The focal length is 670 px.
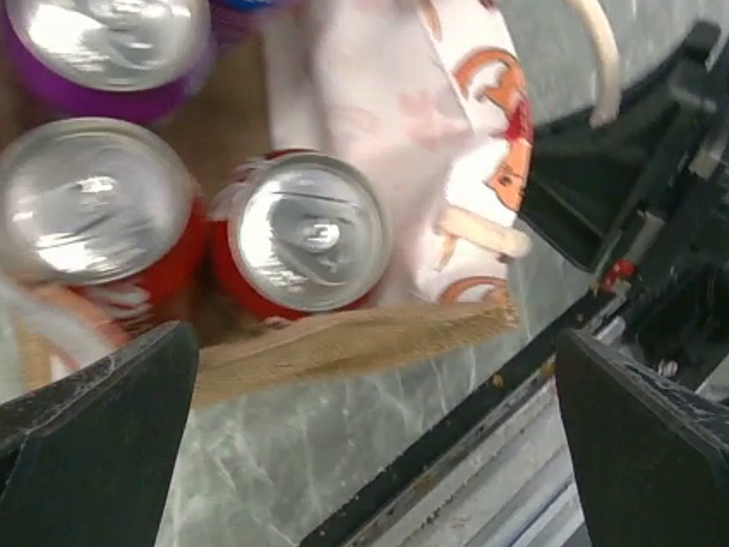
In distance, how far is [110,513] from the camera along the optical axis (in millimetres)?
104

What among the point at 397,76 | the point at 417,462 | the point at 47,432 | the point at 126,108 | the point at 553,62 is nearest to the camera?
the point at 47,432

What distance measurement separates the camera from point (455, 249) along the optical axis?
0.832 feet

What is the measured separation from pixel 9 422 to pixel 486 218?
0.197 metres

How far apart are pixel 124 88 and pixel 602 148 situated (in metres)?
0.176

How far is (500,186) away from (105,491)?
0.635 feet

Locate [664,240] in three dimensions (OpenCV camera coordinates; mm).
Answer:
(116, -13, 255)

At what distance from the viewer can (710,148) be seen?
0.719ft

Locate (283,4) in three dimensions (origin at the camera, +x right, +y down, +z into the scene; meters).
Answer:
(-0.030, -0.101, 0.250)

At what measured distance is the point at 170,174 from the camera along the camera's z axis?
7.98 inches

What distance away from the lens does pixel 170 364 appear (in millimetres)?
133

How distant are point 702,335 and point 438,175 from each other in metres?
0.289

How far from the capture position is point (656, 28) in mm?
484

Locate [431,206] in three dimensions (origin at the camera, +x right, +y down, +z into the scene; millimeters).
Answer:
(26, -26, 263)

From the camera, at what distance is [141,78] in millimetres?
207

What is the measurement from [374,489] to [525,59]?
0.914 ft

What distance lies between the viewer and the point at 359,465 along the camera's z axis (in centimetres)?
35.9

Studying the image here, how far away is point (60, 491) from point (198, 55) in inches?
6.47

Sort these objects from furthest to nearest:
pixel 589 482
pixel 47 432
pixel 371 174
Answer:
pixel 371 174 > pixel 589 482 > pixel 47 432

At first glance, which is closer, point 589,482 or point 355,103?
point 589,482

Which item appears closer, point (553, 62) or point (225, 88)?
point (225, 88)

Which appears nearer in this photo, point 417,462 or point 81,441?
point 81,441

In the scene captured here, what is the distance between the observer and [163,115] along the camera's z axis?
0.736 ft
